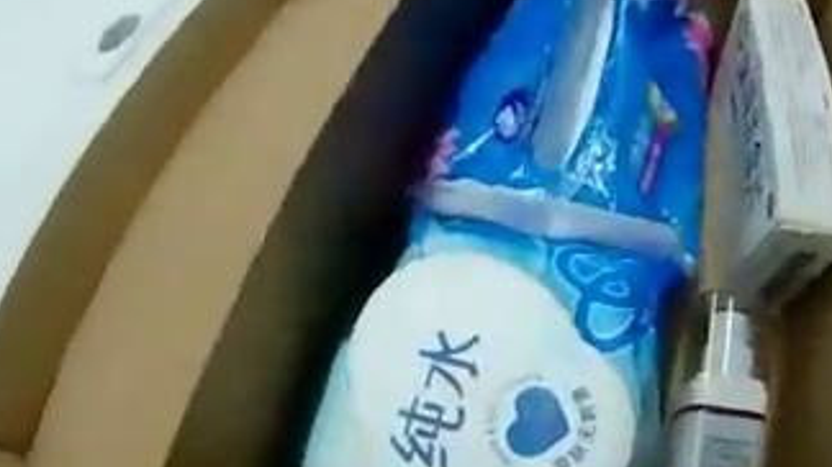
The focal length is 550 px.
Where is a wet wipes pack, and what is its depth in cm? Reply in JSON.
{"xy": [486, 434], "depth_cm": 12.0}
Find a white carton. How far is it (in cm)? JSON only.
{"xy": [787, 216], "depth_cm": 13.3}
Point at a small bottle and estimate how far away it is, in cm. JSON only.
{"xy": [720, 416], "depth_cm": 14.4}
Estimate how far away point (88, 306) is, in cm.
20.7
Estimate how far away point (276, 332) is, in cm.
12.8
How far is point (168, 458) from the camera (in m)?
0.101
